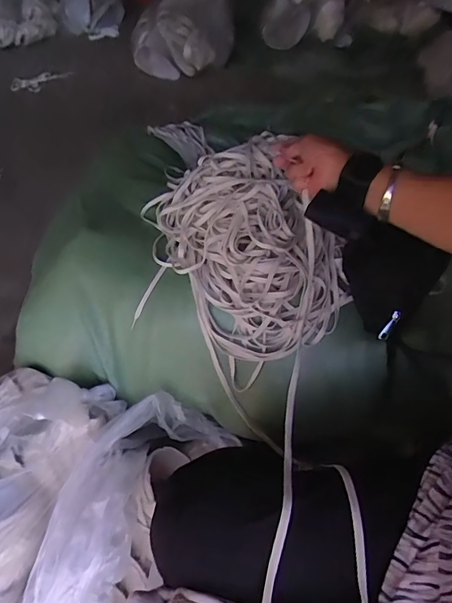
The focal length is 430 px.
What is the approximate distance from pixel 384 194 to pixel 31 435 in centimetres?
59.7

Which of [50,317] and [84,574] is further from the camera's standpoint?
[50,317]

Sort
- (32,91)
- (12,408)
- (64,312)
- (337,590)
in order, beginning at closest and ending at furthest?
(337,590) < (12,408) < (64,312) < (32,91)

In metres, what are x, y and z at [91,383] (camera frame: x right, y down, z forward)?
(-0.238, 0.145, 0.768)

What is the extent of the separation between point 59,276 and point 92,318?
0.100 meters

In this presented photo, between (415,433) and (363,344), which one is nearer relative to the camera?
(363,344)

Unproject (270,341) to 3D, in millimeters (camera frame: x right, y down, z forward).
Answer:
(66, 60, 642)

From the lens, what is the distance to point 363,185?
482mm

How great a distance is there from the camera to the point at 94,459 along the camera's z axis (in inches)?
26.33

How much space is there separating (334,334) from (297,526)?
0.295m

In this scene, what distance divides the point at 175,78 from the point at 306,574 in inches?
92.25

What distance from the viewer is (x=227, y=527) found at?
0.496 meters

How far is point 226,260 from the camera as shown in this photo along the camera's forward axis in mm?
639

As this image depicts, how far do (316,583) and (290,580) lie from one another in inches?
0.90

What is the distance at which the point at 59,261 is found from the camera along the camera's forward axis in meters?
0.768

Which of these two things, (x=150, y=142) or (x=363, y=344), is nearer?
(x=363, y=344)

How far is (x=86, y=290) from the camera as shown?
73.0 cm

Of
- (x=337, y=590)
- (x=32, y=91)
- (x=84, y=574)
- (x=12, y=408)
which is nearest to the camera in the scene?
(x=337, y=590)

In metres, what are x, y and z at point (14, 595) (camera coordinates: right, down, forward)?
(-0.288, 0.401, 0.589)

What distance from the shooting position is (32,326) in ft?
2.610

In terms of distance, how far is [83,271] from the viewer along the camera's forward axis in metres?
0.726

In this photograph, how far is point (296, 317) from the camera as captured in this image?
64.3cm

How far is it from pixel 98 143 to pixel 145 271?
49.3 centimetres
